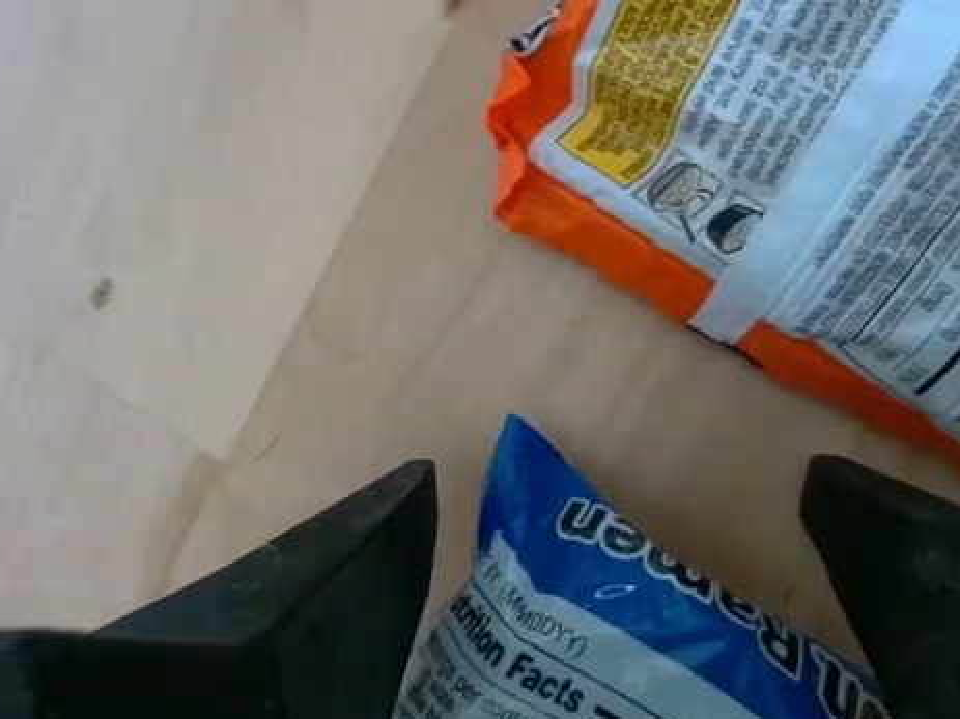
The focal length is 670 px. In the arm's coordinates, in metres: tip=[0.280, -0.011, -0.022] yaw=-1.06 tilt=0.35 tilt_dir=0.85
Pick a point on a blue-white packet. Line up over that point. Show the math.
Blue-white packet: pixel (606, 635)
Going straight down, the gripper lands at: (631, 496)
Error right in the image ≈ -0.001 m
Error up in the image ≈ -0.011 m
Image right, in the arm's axes = (cos(yaw), sin(yaw)) = (cos(-1.06), sin(-1.06)) = (0.489, -0.872)
Image up, in the arm's axes = (-sin(yaw), cos(yaw)) = (0.872, 0.489)
Move = error right × image right + error up × image up = -0.001 × (0.489, -0.872) + (-0.011) × (0.872, 0.489) = (-0.010, -0.005) m
New position = tip + move = (0.280, -0.011) + (-0.010, -0.005) = (0.270, -0.016) m
Distance to move = √((-0.010)² + (-0.005)²) = 0.011 m
Lined up before moving (within 0.02 m)? 0.011 < 0.02, so yes
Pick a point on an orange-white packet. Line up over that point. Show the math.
Orange-white packet: pixel (876, 187)
Going straight down, the gripper lands at: (631, 496)
Error right in the image ≈ 0.029 m
Error up in the image ≈ 0.042 m
Image right, in the arm's axes = (cos(yaw), sin(yaw)) = (cos(-1.06), sin(-1.06)) = (0.489, -0.872)
Image up, in the arm's axes = (-sin(yaw), cos(yaw)) = (0.872, 0.489)
Move = error right × image right + error up × image up = 0.029 × (0.489, -0.872) + 0.042 × (0.872, 0.489) = (0.051, -0.005) m
New position = tip + move = (0.280, -0.011) + (0.051, -0.005) = (0.331, -0.016) m
Distance to move = √(0.051² + (-0.005)²) = 0.051 m
Lined up before moving (within 0.02 m)? 0.051 ≥ 0.02, so no
